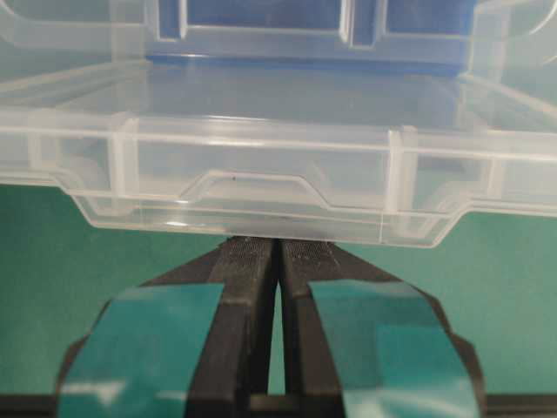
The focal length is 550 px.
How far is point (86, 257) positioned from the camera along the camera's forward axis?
334 millimetres

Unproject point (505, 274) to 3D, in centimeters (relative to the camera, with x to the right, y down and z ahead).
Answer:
(13.3, 3.9, 31.1)

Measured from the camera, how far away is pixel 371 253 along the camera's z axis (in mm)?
315

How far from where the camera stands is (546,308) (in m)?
0.313

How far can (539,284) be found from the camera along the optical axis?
12.20 inches

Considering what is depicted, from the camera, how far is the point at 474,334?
32.2 cm

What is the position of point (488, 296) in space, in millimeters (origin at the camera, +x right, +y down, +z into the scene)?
(125, 52, 315)

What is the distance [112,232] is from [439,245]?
189 mm

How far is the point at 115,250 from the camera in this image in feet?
1.085

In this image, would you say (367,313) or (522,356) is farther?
(522,356)

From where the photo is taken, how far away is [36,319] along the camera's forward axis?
0.350 m

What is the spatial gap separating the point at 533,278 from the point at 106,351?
0.964 ft

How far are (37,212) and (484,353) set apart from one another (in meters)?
0.277

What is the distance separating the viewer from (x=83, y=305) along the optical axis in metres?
0.343

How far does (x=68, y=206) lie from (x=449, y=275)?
0.225 m

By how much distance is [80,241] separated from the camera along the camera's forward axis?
1.089ft

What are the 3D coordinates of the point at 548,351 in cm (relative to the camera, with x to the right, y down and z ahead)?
(16.3, 8.5, 31.9)

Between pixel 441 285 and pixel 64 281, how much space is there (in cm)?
22.6

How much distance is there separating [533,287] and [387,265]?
0.083 metres
